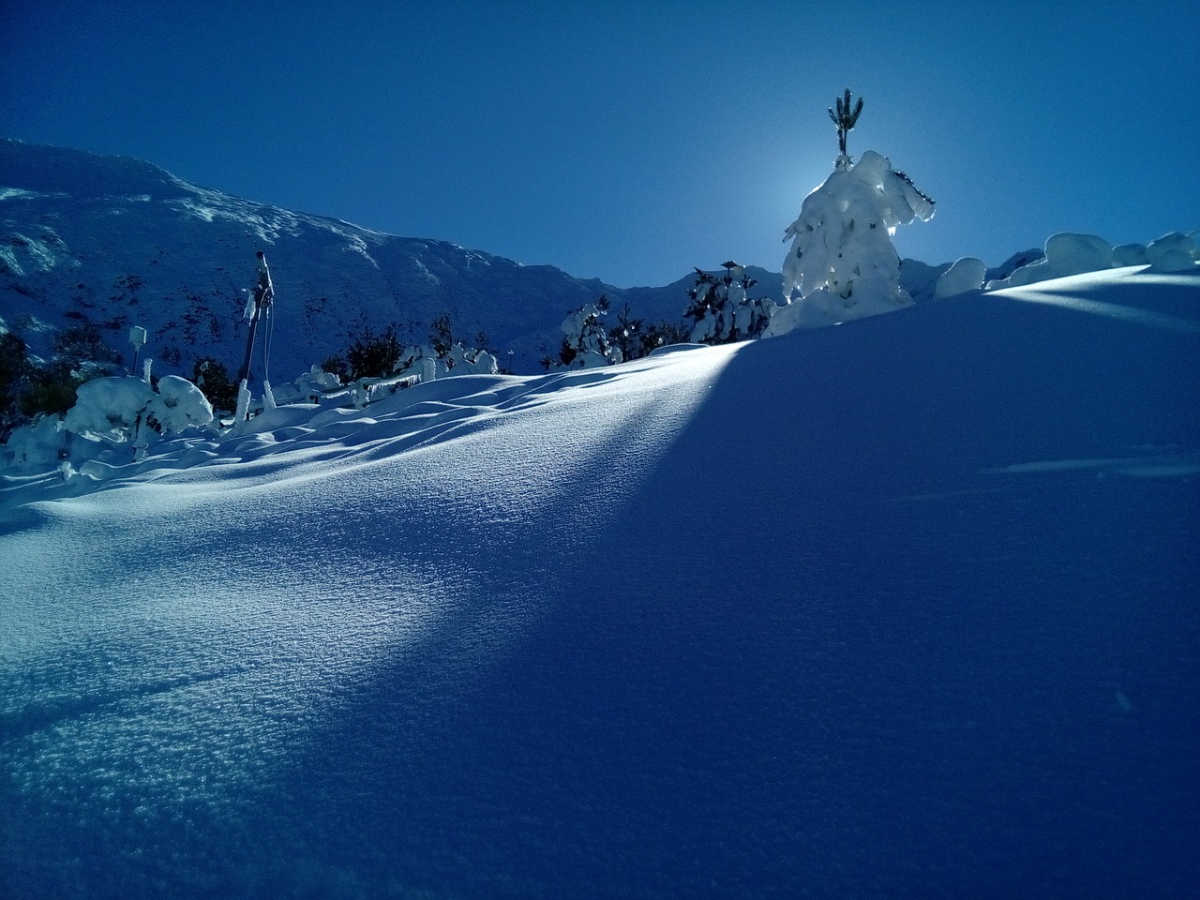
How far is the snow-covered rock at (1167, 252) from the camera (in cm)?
369.3
